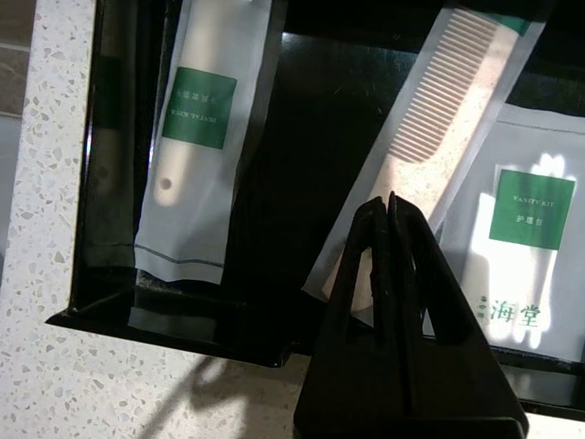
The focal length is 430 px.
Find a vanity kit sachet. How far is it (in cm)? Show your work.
Location: (537, 228)
Opposite edges: (500, 346), (555, 113)
Apparent size = √((555 - 500)² + (346 - 113)²) = 239 px
Physical size ≈ 9.7 cm
Depth = focal length × physical size / apparent size = 430 × 9.7 / 239 = 17.5 cm
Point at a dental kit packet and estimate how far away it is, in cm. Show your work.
Location: (200, 123)
Opposite edges: (160, 125), (243, 140)
Apparent size = √((243 - 160)² + (140 - 125)²) = 84 px
Physical size ≈ 3.5 cm
Depth = focal length × physical size / apparent size = 430 × 3.5 / 84 = 17.9 cm
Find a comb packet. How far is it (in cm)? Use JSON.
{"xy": [444, 109], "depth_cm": 17.2}
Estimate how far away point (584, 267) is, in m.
0.17
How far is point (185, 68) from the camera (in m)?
0.17
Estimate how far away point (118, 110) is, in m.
0.16
